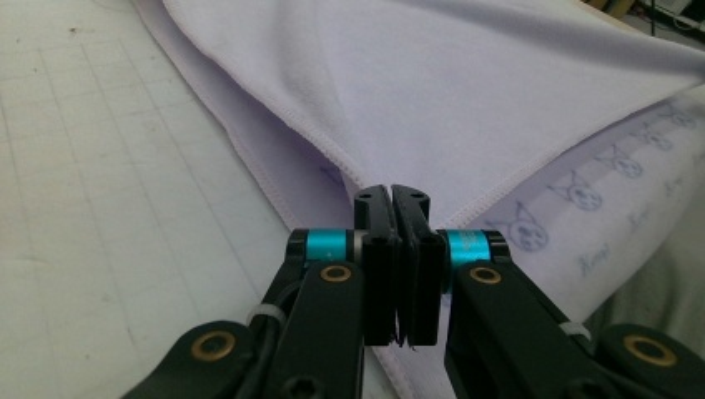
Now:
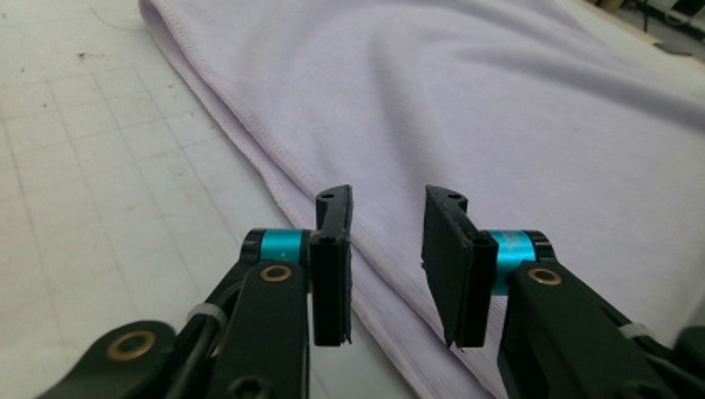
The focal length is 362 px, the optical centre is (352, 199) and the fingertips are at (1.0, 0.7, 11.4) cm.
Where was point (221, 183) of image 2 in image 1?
[190, 138]
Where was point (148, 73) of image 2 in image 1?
[133, 47]
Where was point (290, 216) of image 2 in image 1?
[247, 163]
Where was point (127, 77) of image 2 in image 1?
[113, 49]
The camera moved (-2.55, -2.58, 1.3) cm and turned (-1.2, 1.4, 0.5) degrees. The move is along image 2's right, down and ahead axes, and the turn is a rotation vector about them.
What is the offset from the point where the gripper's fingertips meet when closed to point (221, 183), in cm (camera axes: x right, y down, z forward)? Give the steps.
In image 1: (190, 138)
Lens distortion: small
Without the rotation = (190, 138) rotated by (1.2, -1.4, -0.5) degrees = (178, 131)
Parallax in y = 131 − 183 = -52 px
Pixels from centre = 131 − 199 = -68 px
Depth = (focal length × move down − pixels from centre × move ahead) ÷ parallax = (362 × (-2.58) − (-68) × 1.3) ÷ (-52) = (-933.96 − (-88.4)) ÷ (-52) = -845.56 ÷ (-52) = 16.3 cm
Right of the camera = (x − centre x) × depth ÷ focal length = (221 − 352) × 16.3 ÷ 362 = -5.9 cm
Down from the camera = (y − centre y) × depth ÷ focal length = (183 − 199) × 16.3 ÷ 362 = -0.7 cm
From the fingertips = (right, down, depth) − fingertips = (-5.9, -0.7, 16.3) − (1.0, 0.7, 11.4) = (-6.9, -1.4, 4.9) cm
Between the fingers? no
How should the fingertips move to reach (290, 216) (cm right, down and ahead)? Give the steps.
In image 1: (247, 163)
Lens distortion: small
Without the rotation = (247, 163) rotated by (1.2, -1.4, -0.5) degrees = (237, 156)
Parallax in y = 156 − 216 = -60 px
Pixels from centre = 156 − 199 = -43 px
Depth = (focal length × move down − pixels from centre × move ahead) ÷ parallax = (362 × (-2.58) − (-43) × 1.3) ÷ (-60) = (-933.96 − (-55.9)) ÷ (-60) = -878.06 ÷ (-60) = 14.6 cm
Right of the camera = (x − centre x) × depth ÷ focal length = (290 − 352) × 14.6 ÷ 362 = -2.5 cm
Down from the camera = (y − centre y) × depth ÷ focal length = (216 − 199) × 14.6 ÷ 362 = 0.7 cm
From the fingertips = (right, down, depth) − fingertips = (-2.5, 0.7, 14.6) − (1.0, 0.7, 11.4) = (-3.5, 0.0, 3.2) cm
Between the fingers? no
